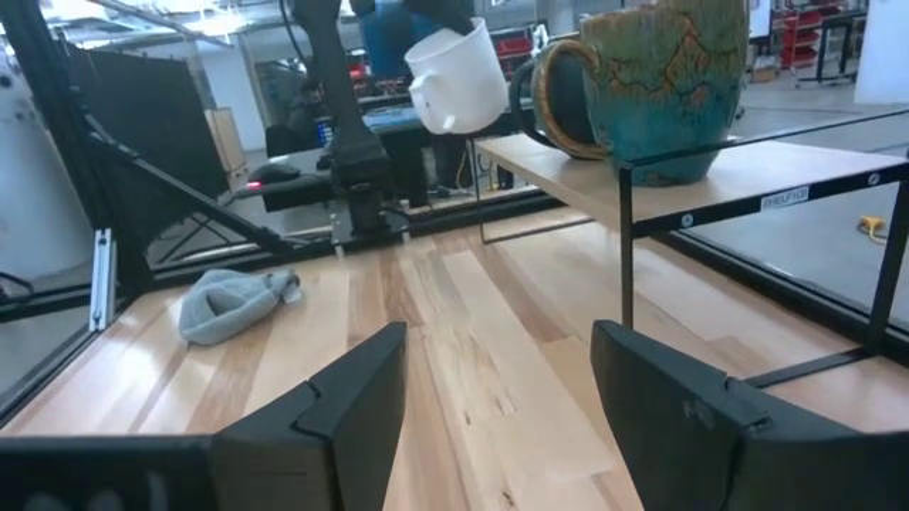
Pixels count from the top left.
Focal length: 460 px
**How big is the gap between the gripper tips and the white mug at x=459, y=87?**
42.5 cm.

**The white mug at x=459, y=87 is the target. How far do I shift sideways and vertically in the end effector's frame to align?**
Left 0.8 cm, then up 5.3 cm.

